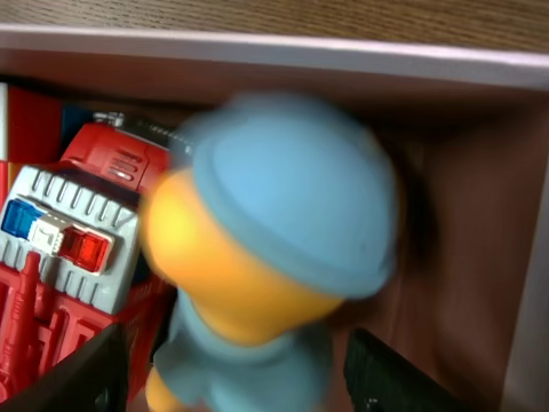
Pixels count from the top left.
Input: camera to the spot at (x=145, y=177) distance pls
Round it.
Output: 11cm
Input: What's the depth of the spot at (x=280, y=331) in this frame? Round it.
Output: 9cm
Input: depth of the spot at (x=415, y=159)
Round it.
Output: 14cm
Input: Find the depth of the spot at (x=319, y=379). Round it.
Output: 10cm
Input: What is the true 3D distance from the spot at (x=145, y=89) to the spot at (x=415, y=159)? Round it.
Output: 10cm
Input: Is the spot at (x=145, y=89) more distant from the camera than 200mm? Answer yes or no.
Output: no
